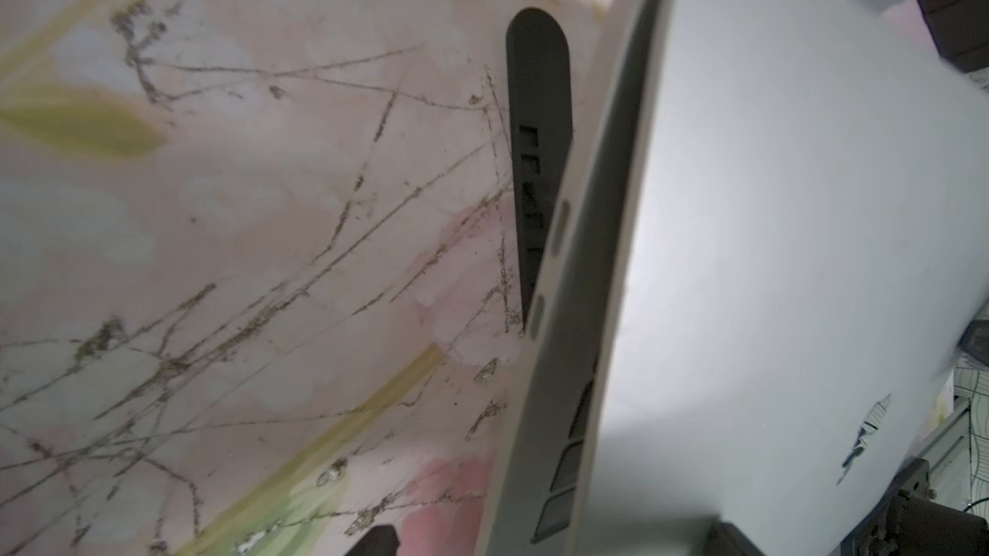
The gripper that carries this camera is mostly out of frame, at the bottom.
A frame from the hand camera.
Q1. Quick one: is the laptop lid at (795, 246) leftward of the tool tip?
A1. No.

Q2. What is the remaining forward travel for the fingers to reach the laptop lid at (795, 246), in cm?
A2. Roughly 0.5 cm.

